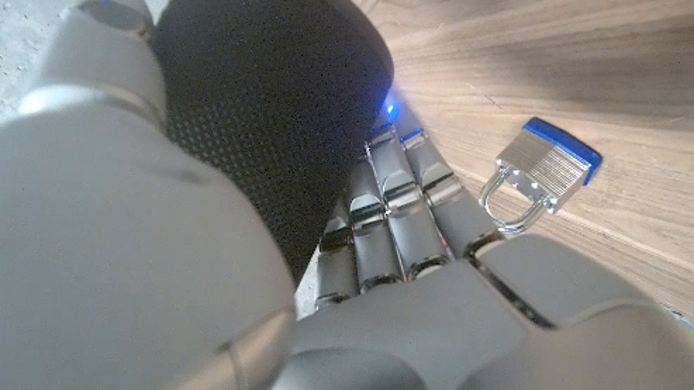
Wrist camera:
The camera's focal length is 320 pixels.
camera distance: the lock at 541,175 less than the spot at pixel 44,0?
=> Yes
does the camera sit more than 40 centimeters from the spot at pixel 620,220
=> No
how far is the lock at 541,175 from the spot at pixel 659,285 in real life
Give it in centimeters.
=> Roughly 13.7 centimeters
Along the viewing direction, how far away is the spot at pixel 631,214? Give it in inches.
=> Roughly 7.8 inches
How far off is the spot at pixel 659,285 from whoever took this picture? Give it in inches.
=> Roughly 8.6 inches
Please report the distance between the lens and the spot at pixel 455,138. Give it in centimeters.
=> Roughly 35.2 centimeters
